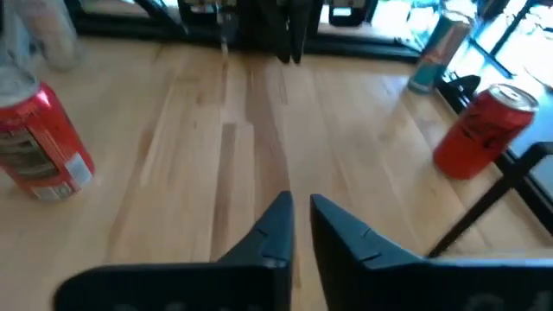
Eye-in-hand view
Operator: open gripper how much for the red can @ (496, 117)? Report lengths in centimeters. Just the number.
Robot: 6.3
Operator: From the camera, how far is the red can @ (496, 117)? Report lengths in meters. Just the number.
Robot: 0.311
